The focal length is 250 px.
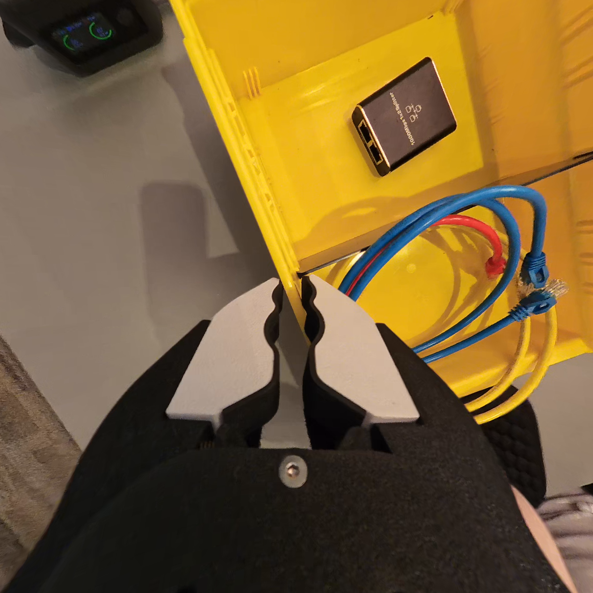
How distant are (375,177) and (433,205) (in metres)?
0.093

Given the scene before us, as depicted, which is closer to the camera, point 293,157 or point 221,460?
point 221,460

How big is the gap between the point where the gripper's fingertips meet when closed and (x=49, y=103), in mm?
230

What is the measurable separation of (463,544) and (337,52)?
10.24 inches

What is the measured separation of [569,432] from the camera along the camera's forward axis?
0.921 feet

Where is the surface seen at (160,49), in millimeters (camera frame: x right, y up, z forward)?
(-99, 180, 181)

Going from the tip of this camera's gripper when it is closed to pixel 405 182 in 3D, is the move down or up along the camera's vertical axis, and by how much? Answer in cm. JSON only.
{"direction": "up", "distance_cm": 8.6}

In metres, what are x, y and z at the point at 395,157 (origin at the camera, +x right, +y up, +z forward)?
(0.073, 0.102, 0.183)

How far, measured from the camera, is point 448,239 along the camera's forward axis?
0.221 m

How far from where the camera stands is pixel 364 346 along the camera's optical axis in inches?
3.33

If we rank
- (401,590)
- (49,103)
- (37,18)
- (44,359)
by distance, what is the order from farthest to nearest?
(44,359) > (49,103) > (37,18) > (401,590)

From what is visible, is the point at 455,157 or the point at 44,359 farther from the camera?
the point at 44,359

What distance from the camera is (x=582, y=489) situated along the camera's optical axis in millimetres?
351

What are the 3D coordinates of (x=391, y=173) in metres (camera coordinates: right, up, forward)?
(0.078, 0.102, 0.205)

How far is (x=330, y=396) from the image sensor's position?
6.8cm

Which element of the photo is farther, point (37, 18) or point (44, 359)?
point (44, 359)

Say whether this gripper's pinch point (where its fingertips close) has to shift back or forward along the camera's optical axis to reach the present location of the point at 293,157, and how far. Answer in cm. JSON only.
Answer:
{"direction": "forward", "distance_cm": 5.6}

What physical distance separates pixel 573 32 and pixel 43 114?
13.74 inches

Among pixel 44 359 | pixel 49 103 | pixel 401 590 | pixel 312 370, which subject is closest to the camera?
pixel 401 590

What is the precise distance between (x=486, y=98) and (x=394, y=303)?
176 mm

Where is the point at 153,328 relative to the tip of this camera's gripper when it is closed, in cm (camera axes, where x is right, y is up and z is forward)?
(-13.0, -3.8, 8.5)

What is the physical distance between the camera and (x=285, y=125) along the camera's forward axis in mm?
194

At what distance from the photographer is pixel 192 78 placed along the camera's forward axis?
0.186 metres

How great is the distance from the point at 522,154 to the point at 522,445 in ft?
0.914

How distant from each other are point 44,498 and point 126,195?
171.6cm

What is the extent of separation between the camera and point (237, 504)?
1.76 inches

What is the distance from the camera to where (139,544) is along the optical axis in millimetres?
40
